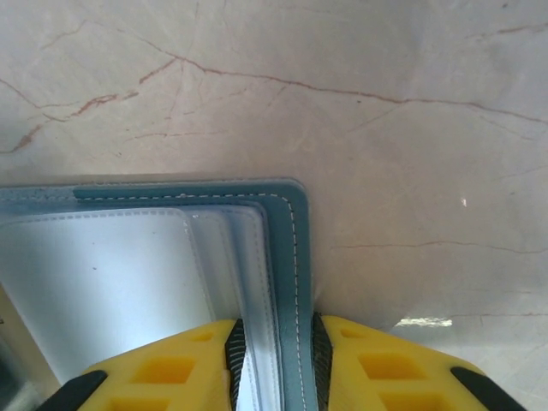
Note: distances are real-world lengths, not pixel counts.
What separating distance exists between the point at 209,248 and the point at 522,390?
9.5 cm

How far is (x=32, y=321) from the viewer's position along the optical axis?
0.102 metres

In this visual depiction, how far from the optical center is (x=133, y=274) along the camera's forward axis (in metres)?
0.090

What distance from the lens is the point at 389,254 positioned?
8.0 centimetres

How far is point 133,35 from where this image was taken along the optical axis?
0.066 m

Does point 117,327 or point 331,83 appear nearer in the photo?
point 331,83

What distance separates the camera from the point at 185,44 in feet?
0.215

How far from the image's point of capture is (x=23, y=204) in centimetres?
8.9

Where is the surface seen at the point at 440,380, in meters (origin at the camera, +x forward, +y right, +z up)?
(0.058, 0.030, -0.030)

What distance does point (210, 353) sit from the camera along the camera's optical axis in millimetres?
69

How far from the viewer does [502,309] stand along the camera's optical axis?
82 millimetres

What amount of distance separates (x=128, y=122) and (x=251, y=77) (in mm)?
30

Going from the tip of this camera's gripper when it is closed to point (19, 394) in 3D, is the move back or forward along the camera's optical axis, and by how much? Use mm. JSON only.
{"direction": "forward", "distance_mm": 21}

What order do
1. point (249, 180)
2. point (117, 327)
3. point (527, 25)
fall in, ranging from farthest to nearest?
point (117, 327) > point (249, 180) > point (527, 25)

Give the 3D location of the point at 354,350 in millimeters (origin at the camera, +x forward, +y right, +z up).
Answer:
(69, 18, -30)

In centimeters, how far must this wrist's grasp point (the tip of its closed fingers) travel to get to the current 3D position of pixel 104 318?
5.1

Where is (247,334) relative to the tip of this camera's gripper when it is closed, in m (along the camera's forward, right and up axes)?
(0.001, -0.008, -0.001)

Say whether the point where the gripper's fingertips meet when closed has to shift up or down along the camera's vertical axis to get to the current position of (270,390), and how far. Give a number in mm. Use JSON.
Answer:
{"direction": "down", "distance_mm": 22}

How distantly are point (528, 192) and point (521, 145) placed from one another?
11 millimetres

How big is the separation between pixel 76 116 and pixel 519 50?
90 mm

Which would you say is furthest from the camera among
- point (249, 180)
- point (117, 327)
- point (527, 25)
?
point (117, 327)

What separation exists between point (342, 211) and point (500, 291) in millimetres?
43

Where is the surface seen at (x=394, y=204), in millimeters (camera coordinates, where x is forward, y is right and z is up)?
(74, 27, 1)

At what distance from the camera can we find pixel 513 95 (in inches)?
2.38
